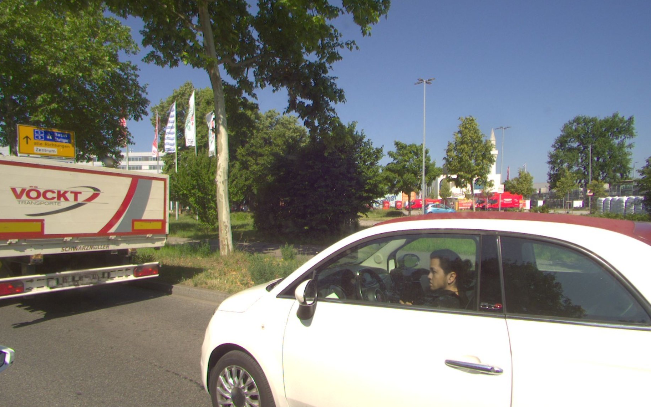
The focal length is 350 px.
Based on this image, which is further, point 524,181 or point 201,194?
point 524,181

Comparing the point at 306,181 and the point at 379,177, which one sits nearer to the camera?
the point at 306,181

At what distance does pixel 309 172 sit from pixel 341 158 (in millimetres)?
1580

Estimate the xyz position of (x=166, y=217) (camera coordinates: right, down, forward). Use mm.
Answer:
(-2825, 239, 6208)

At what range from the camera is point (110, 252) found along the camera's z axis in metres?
6.03

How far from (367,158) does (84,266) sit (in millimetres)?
12688

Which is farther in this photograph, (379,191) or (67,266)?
(379,191)

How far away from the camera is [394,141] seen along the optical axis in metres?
36.7

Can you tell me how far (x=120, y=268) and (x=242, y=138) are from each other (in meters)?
7.50

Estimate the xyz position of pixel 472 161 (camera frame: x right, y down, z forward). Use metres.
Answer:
(8.58, -2.38, 20.51)

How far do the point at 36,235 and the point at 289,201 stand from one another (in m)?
14.0

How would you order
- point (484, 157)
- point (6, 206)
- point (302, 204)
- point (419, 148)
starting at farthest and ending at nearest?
point (419, 148) → point (484, 157) → point (302, 204) → point (6, 206)

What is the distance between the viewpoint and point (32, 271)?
8.91m

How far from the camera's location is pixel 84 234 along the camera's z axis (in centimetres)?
510

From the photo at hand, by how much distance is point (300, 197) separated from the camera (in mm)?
15500

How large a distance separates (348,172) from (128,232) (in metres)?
11.5

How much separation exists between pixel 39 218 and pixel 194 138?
29.6 metres

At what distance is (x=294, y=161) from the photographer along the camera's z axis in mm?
16297

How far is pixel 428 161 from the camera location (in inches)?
1393

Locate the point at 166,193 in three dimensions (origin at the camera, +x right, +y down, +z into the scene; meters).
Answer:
(-2.83, -0.17, 6.23)

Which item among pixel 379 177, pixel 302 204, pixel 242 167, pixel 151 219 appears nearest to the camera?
pixel 151 219

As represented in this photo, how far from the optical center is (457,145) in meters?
20.5

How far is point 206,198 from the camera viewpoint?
68.7 feet
